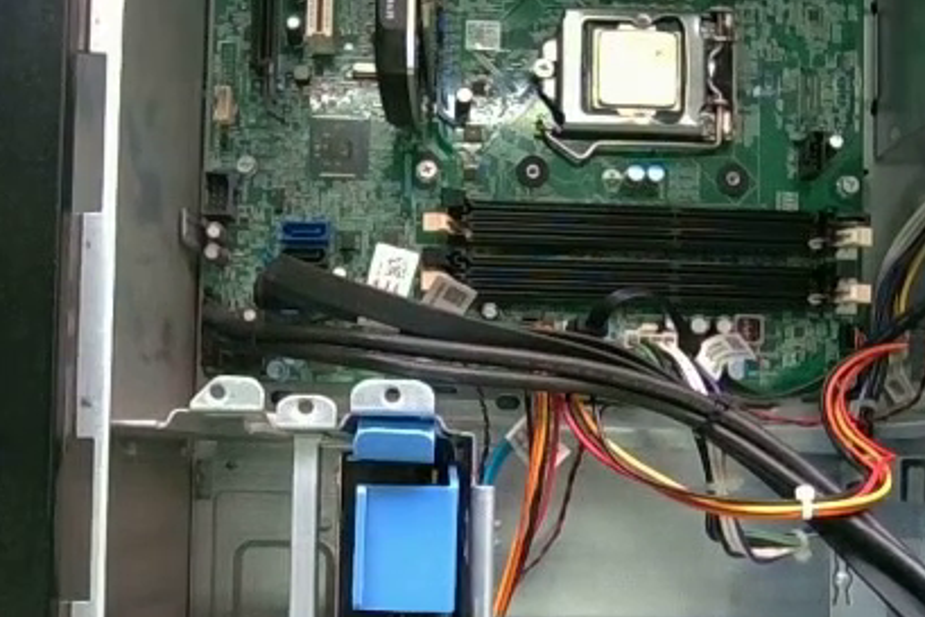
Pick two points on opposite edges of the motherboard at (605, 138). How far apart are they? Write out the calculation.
Physical span ≈ 24.5 cm
Endpoints: (206, 138), (862, 138)
Apparent span = 862 − 206 = 656 px
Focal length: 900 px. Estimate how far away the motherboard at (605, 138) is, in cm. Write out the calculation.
Depth = focal length × physical span / apparent span = 900 × 24.5 / 656 = 33.6 cm
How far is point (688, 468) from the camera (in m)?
0.347
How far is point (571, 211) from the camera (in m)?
0.325
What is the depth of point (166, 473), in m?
0.303
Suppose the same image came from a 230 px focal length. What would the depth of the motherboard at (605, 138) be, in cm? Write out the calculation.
Depth = focal length × physical span / apparent span = 230 × 24.5 / 656 = 8.6 cm
